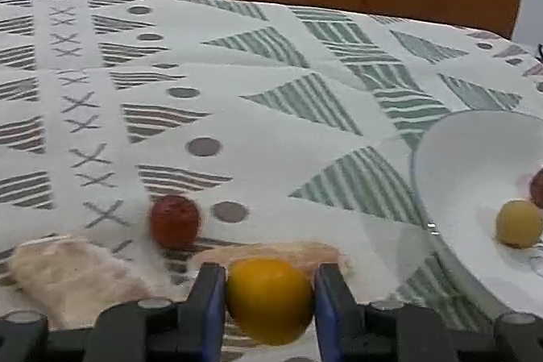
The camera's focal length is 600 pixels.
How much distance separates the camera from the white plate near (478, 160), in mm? Looks like 348 mm.
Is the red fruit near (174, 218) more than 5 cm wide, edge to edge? no
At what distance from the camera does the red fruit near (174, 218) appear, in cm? Roughly 25.8 cm.
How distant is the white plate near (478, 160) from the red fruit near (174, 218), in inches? It's about 7.5 in.
